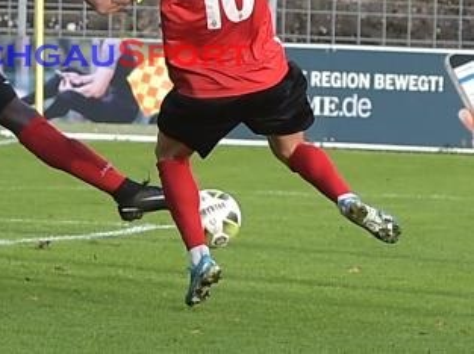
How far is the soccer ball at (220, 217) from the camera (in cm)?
1942.2
